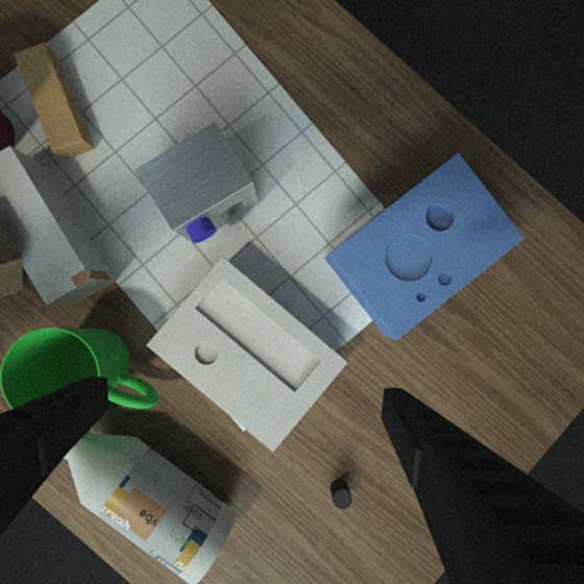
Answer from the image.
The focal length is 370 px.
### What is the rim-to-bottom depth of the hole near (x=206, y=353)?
approximately 0.4 cm

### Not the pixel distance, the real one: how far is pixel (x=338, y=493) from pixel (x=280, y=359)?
approximately 13.6 cm

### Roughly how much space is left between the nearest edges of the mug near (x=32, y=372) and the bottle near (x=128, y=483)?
approximately 1.3 cm

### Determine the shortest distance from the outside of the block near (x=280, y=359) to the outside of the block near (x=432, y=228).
approximately 4.5 cm

